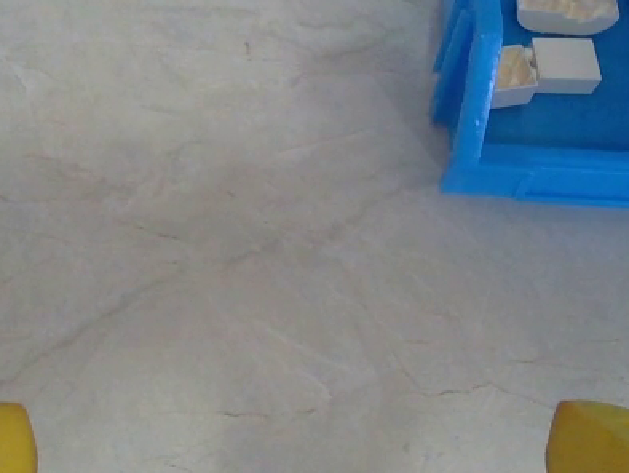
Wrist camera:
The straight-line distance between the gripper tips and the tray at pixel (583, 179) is 27.5 centimeters.
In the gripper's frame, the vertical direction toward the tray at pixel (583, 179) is down.
